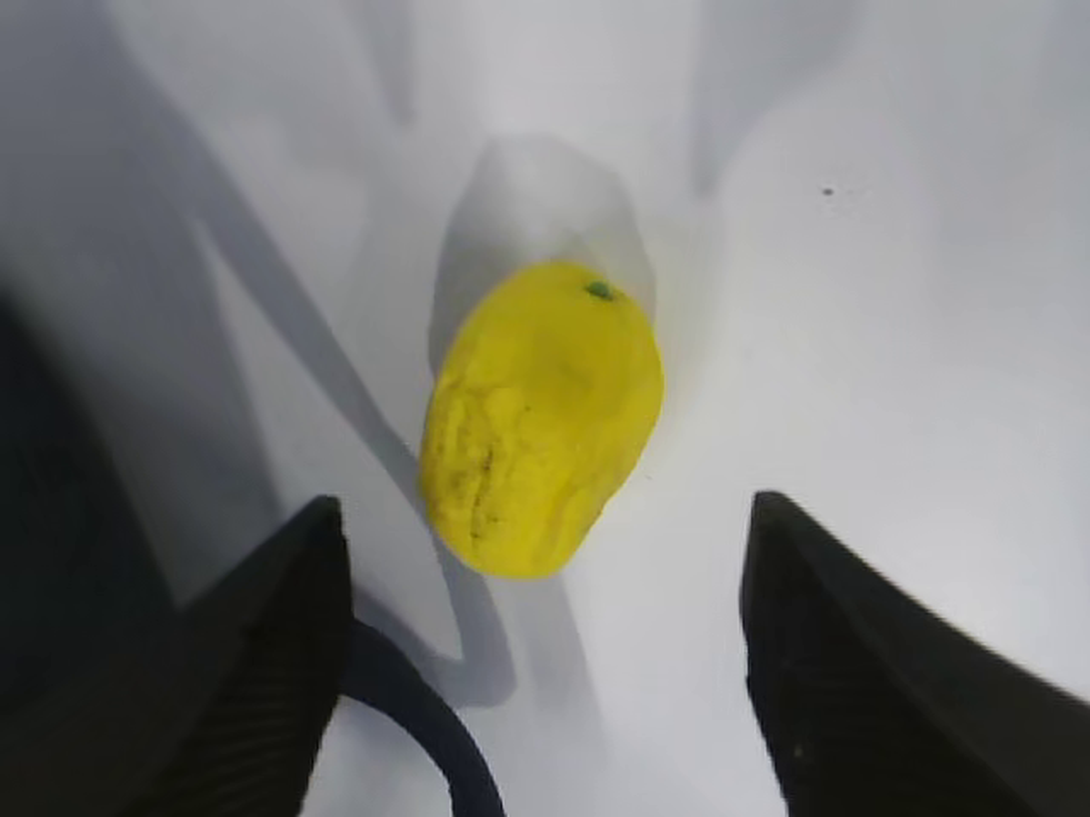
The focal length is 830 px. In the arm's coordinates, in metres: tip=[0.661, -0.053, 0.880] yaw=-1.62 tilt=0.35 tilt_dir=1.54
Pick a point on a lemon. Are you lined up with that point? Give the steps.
Lemon: pixel (542, 414)
Spot straight below the gripper: (620, 409)
Gap right in the image ≈ -0.014 m
Gap up in the image ≈ -0.001 m
Image right, in the arm's axes = (cos(yaw), sin(yaw)) = (cos(-1.62), sin(-1.62)) = (-0.049, -0.999)
Image up, in the arm's axes = (-sin(yaw), cos(yaw)) = (0.999, -0.049)
Move = gap right × image right + gap up × image up = -0.014 × (-0.049, -0.999) + (-0.001) × (0.999, -0.049) = (0.000, 0.014) m
New position = tip + move = (0.661, -0.053) + (0.000, 0.014) = (0.661, -0.039) m
Distance to move = √(0.000² + 0.014²) = 0.014 m
Lined up (within 0.02 m)? 0.014 < 0.02, so yes
